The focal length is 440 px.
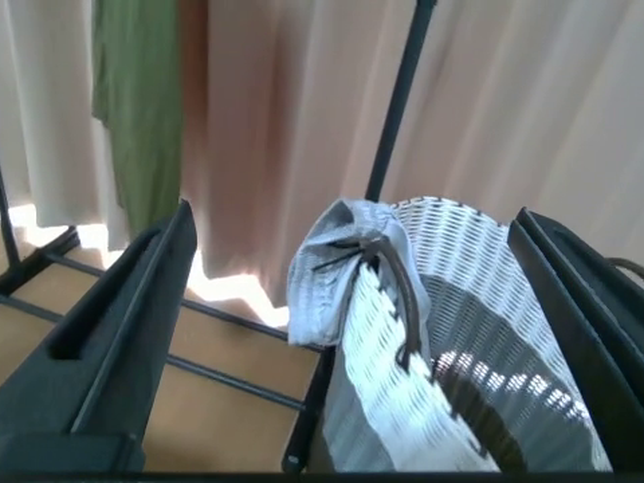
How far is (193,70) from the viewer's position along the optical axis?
0.821 meters

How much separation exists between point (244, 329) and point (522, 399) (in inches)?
21.84

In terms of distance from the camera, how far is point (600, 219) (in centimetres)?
87.0

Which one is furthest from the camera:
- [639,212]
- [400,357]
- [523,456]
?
[639,212]

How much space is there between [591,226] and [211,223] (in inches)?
32.11

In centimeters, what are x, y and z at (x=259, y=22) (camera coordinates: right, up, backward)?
(-10.7, 37.9, -75.1)

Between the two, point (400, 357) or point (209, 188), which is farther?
point (209, 188)

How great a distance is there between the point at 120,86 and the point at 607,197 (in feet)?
2.849

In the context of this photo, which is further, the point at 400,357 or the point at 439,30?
the point at 439,30

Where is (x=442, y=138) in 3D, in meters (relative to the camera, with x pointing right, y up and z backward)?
(0.226, 0.193, -0.817)

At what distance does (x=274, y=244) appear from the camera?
1036 millimetres

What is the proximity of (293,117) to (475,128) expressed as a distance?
0.343m

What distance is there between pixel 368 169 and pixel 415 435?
0.570m

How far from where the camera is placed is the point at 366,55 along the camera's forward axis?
2.466ft

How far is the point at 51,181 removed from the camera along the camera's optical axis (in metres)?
1.079

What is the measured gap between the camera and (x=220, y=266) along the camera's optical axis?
1058 mm

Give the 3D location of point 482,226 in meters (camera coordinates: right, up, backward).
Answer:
(0.268, 0.026, -0.726)

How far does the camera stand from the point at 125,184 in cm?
57.0

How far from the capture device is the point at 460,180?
86.3 centimetres

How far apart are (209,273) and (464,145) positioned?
0.638 meters

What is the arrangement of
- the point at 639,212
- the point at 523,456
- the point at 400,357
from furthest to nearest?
the point at 639,212, the point at 523,456, the point at 400,357

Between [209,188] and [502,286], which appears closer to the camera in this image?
[502,286]

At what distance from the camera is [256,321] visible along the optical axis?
969 millimetres
